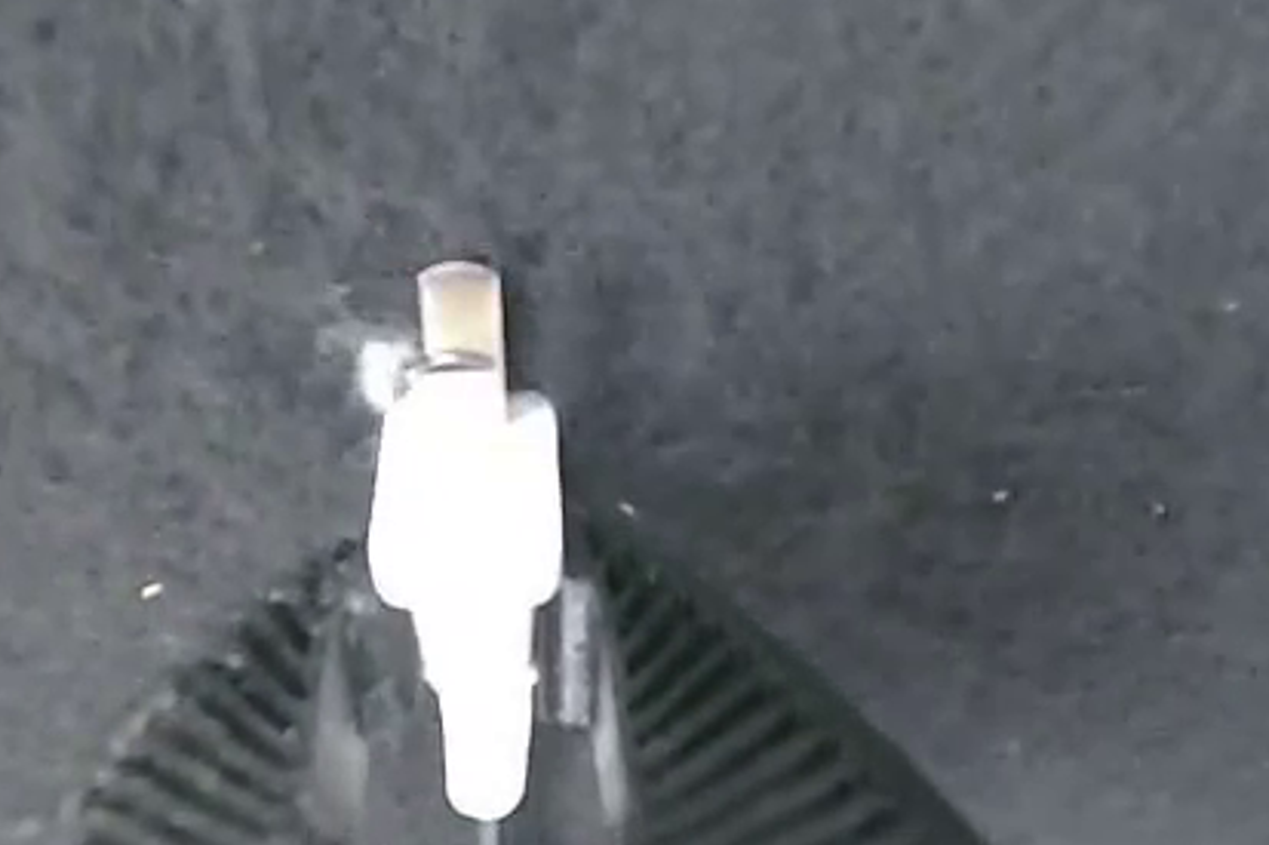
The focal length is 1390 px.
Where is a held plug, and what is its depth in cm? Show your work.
Location: (465, 480)
Endpoints: (369, 547), (559, 537)
Apparent size = √((559 − 369)² + (547 − 537)²) = 190 px
Actual size ≈ 1.5 cm
Depth = focal length × actual size ÷ apparent size = 1390 × 1.5 ÷ 190 = 11.0 cm
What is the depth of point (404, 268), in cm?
11.0
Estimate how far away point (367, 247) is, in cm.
10.9
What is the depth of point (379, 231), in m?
0.109
